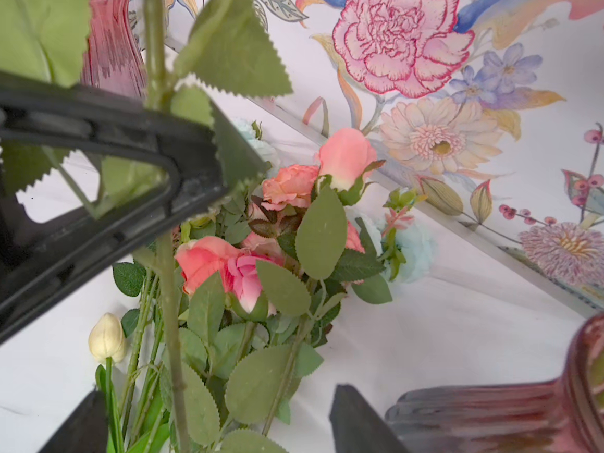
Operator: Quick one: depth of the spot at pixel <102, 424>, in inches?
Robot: About 2.9 inches from the camera.
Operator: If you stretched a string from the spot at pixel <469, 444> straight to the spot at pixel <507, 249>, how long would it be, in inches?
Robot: Roughly 13.1 inches.
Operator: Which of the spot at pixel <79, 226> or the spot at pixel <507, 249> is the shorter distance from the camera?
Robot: Should be the spot at pixel <79, 226>.
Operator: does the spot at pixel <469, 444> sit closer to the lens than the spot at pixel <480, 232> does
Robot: yes
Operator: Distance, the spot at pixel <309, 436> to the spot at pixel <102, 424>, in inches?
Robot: Best guess: 11.8 inches.
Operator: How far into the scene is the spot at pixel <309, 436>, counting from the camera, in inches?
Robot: It's roughly 13.3 inches from the lens.
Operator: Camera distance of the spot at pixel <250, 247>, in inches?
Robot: I'd estimate 13.7 inches.
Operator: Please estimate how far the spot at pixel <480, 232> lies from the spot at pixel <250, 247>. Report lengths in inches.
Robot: 13.6 inches
